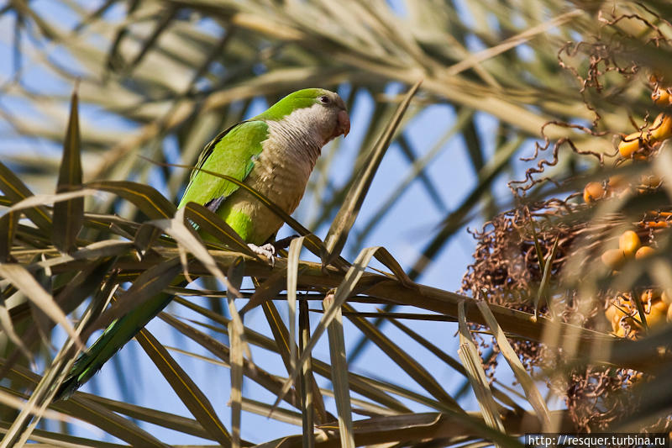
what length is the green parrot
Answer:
28.0 cm
